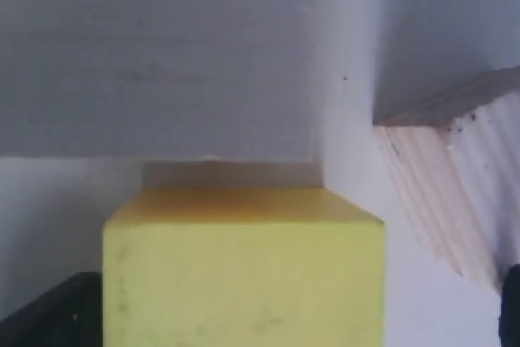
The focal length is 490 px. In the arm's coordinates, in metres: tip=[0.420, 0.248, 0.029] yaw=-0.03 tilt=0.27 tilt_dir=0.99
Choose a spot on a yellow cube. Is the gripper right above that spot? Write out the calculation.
Yellow cube: at (242, 313)
Going straight down, the gripper lands at: (306, 306)
Gap right in the picture ≈ -0.015 m
Gap up in the picture ≈ 0.004 m
Picture right, in the arm's axes = (cos(yaw), sin(yaw)) = (cos(-0.03), sin(-0.03)) = (1.000, -0.030)
Picture up, in the arm's axes = (-sin(yaw), cos(yaw)) = (0.030, 1.000)
Move = gap right * picture right + gap up * picture up = -0.015 * (1.000, -0.030) + 0.004 * (0.030, 1.000) = (-0.015, 0.004) m
Goal = tip + move = (0.420, 0.248) + (-0.015, 0.004) = (0.405, 0.252) m
Distance to move = sqrt((-0.015)^2 + 0.004^2) = 0.016 m
Lined up (within 0.02 m)? 0.016 < 0.02, so yes
